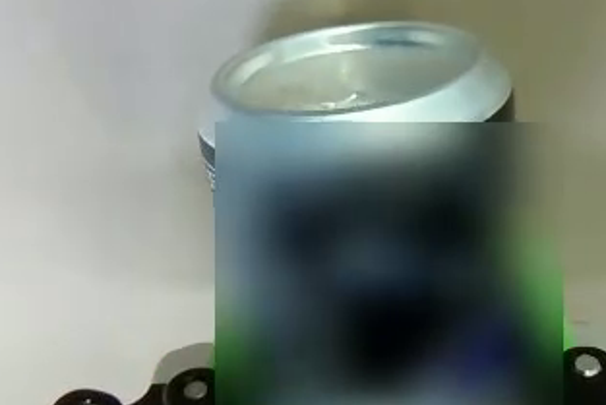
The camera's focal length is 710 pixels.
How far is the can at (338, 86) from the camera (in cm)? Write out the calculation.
True size ≈ 4.4 cm
Opposite edges: (216, 109), (492, 58)
Size in the image = √((492 − 216)² + (109 − 58)²) = 281 px
Depth = focal length × true size ÷ size in the image = 710 × 4.4 ÷ 281 = 11.1 cm
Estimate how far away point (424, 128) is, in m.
0.098
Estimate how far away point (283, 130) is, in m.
0.099
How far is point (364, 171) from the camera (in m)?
0.097
